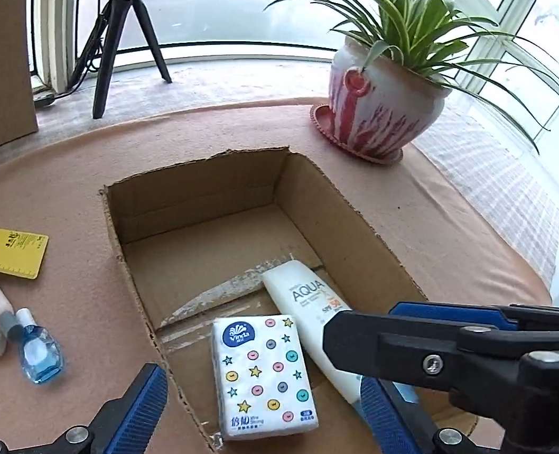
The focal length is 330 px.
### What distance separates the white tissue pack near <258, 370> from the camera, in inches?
Somewhere near 7.0 inches.

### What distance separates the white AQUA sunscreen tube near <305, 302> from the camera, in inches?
Somewhere near 8.9 inches.

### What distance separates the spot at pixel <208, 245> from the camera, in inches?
Somewhere near 10.5 inches.

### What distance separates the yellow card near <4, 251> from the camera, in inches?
Somewhere near 7.9 inches.

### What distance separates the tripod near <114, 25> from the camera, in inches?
Somewhere near 12.3 inches.

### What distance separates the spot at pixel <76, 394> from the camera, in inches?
Somewhere near 6.3 inches.

